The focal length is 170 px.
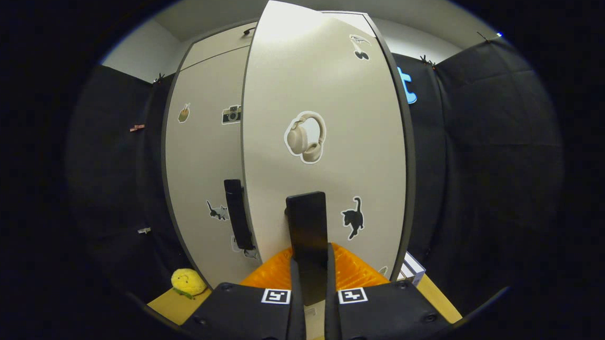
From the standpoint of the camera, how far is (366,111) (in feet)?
0.479

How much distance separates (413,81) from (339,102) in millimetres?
891

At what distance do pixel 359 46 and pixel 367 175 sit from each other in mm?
178

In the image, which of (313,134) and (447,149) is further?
(447,149)

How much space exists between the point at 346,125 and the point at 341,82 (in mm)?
50

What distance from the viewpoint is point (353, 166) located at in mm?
144

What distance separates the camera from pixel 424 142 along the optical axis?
0.664 metres

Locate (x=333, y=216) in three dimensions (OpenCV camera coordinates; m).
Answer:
(0.026, 0.046, 0.140)

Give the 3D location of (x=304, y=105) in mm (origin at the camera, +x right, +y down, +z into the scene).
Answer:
(1, -61, 130)

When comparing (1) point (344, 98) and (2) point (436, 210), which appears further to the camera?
(2) point (436, 210)

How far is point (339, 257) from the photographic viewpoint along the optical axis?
11.3cm

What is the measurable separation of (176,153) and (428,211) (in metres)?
1.003

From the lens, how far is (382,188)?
154 millimetres

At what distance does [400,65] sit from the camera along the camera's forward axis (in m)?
0.652

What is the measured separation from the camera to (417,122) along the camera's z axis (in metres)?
0.663

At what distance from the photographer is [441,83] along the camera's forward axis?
1.944ft

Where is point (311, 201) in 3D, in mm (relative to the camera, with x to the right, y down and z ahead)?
(6, 25, 119)

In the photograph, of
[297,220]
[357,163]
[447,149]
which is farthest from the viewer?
[447,149]

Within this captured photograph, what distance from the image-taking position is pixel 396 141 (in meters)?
0.158

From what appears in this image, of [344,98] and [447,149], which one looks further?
[447,149]

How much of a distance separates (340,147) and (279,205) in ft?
0.242

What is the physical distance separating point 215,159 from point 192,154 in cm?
4.1

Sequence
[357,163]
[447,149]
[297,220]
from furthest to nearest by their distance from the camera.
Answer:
[447,149] → [357,163] → [297,220]
